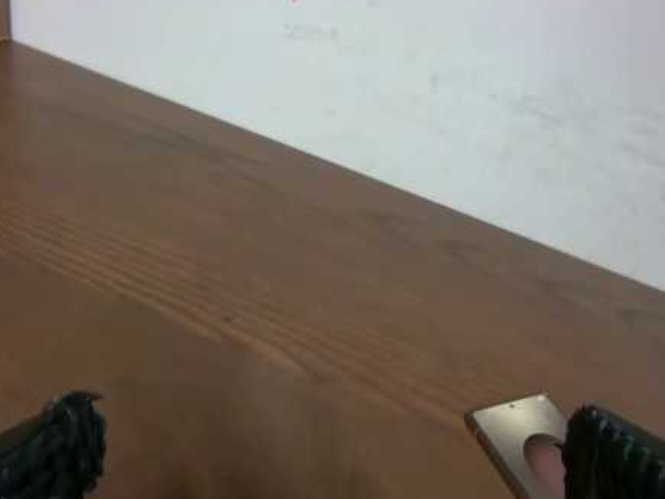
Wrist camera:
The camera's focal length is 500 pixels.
### Find the depth of the point at (591,449). I need it in cm. Answer in JSON.
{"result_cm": 8.8}

### Can you estimate how far the point at (225,417) is from the point at (209,359)? I need it in cm. Answer in JSON.
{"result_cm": 4.4}

### Which is more close to camera, the point at (524,139) or the point at (225,417)? Answer in JSON.
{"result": "point at (225,417)"}

### In this picture, how far from the camera is the point at (265,306)? I need it in cm. Answer in JSON.
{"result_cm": 36.6}

### So how much further back is the point at (130,151) than the point at (85,435), then? I need it in cm. Answer in JSON.
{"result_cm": 39.8}

### How far off is the point at (85,435) from the point at (130,151)? I need it in cm. Answer in JSON.
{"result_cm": 44.6}

### how about the point at (209,359), is it farther than 70 centimetres from the camera
Answer in JSON.
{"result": false}

